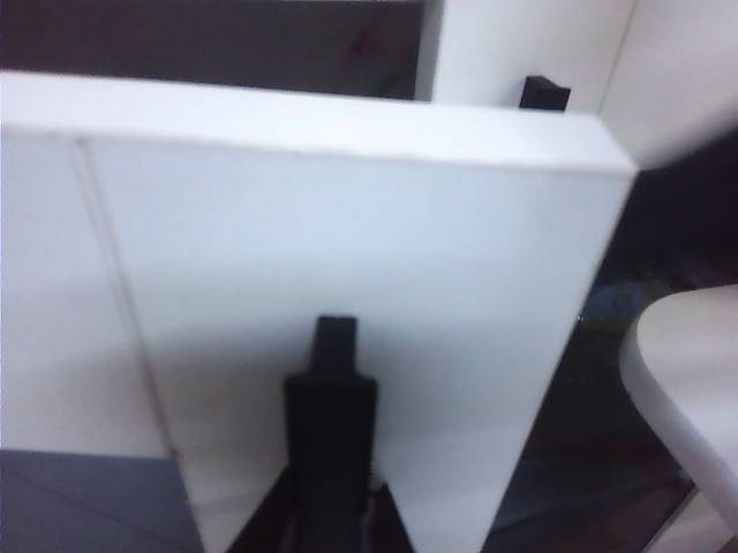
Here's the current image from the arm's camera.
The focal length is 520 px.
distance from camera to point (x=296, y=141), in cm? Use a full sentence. The camera is separated from point (x=296, y=141) by 6.5 cm.
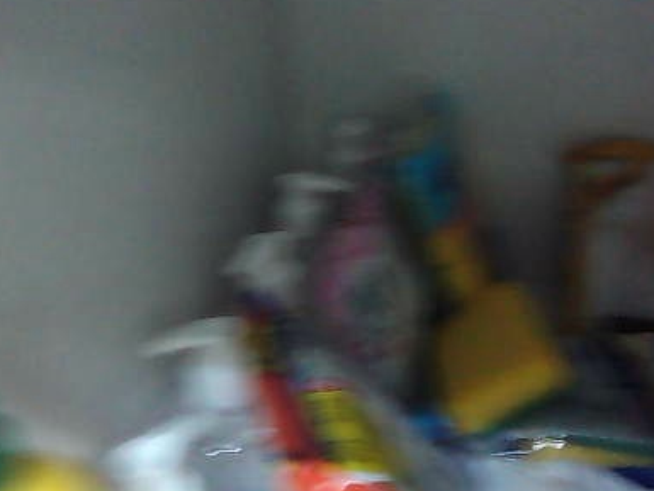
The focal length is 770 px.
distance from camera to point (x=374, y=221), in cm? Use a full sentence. The camera is separated from point (x=374, y=221) by 47.6 cm.
